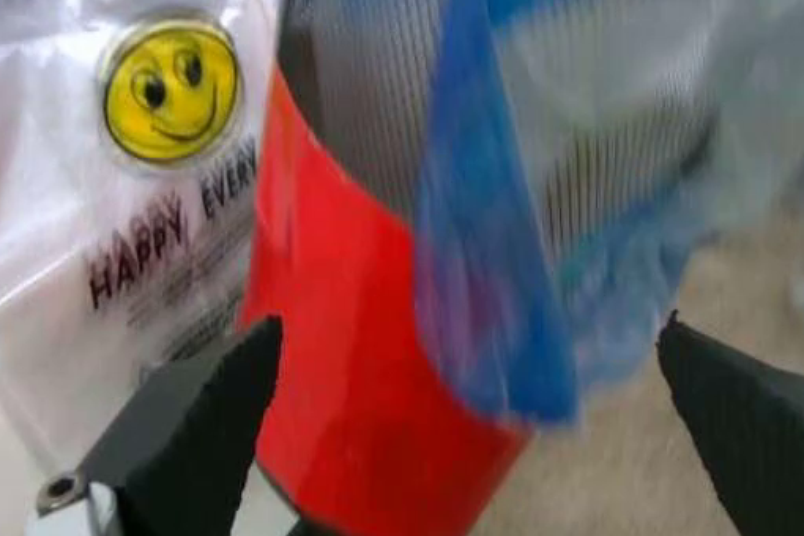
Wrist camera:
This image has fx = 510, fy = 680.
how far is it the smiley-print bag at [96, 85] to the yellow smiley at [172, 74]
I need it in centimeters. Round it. 5 cm
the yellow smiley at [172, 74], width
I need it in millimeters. 94 mm
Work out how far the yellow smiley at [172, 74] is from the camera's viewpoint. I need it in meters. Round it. 0.34 m
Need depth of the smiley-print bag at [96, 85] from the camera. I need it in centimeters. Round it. 30 cm
